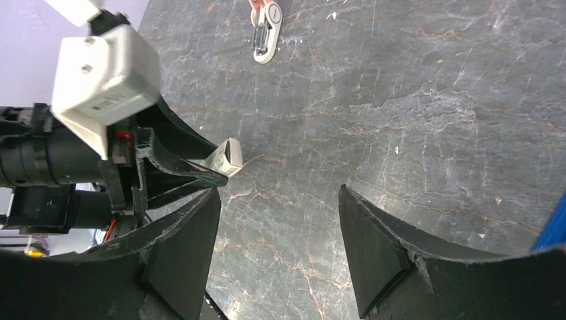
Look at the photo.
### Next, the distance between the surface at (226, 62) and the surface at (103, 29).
around 9.6 in

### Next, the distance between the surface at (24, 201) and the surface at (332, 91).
around 17.2 in

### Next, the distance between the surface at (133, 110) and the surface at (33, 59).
around 25.1 in

